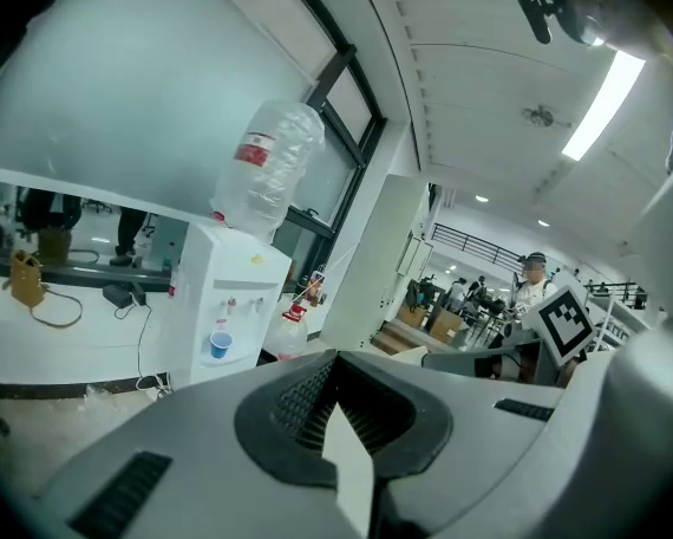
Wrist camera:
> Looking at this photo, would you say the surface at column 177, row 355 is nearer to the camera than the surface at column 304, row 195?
Yes.
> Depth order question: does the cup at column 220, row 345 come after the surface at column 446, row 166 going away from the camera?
No.
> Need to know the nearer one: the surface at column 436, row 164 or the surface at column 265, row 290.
The surface at column 265, row 290.
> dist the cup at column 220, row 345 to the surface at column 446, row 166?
3638 mm.
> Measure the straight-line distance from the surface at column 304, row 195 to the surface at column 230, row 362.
1287 mm.
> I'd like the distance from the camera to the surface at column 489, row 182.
2228 mm.
